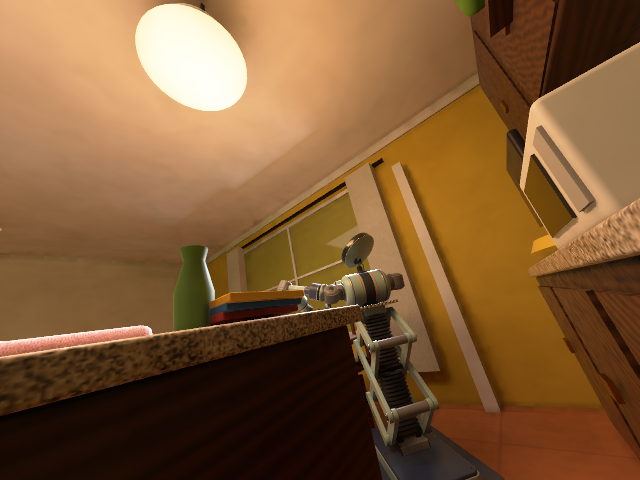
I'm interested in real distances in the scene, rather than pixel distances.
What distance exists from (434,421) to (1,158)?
438.3cm

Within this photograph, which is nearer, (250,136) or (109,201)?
(250,136)

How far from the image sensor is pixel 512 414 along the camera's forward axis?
162.0cm

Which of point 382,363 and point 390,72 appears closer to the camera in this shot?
point 382,363

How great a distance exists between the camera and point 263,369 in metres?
0.52

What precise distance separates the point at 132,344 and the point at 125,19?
6.779 ft

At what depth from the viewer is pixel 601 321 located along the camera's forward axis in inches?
22.82

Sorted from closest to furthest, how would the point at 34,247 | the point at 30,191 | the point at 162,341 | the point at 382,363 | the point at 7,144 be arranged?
the point at 162,341 → the point at 382,363 → the point at 7,144 → the point at 30,191 → the point at 34,247

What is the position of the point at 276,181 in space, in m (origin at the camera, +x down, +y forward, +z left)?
(-0.827, 3.167, 0.615)

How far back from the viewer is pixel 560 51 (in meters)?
0.85

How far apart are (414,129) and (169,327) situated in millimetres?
5628

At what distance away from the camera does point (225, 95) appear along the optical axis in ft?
4.77

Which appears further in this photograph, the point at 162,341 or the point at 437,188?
the point at 437,188

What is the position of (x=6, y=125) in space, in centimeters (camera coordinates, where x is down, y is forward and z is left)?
(-92.0, 180.0, 251.8)

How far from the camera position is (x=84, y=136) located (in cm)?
201.2

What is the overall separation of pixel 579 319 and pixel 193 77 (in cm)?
208.7

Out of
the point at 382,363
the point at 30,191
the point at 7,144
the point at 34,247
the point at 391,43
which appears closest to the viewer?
the point at 382,363

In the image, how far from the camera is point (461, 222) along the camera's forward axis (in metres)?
2.13

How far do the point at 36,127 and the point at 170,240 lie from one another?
8.211 feet

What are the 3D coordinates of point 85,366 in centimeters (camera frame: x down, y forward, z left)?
(16.4, 29.1, 30.4)

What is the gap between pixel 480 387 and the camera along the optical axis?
176.9cm

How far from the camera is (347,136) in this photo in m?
2.65

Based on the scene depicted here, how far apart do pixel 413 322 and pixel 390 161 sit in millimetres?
1816
